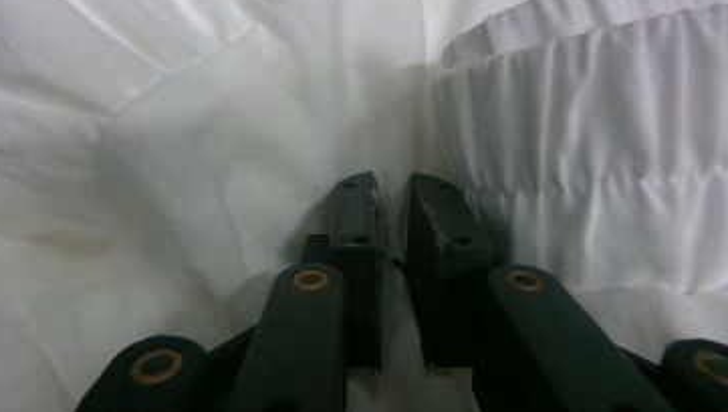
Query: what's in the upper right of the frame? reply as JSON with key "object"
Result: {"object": "gathered elastic-looking band on white fabric"}
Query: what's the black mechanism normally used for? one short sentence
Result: It's used to grasp and hold objects.
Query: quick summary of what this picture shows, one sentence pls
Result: A black two-jaw gripper is held close over white fabric, with a gathered, elastic-looking band on the right.
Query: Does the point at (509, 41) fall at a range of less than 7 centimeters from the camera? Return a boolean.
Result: false
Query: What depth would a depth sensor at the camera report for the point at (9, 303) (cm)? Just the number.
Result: 10.2
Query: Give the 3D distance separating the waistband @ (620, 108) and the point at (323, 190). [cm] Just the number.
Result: 7.5
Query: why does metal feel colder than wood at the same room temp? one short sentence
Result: Metal conducts heat away from your skin faster than wood does.
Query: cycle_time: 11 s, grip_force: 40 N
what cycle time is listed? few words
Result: 11 s
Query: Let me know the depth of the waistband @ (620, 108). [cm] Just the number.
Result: 8.9
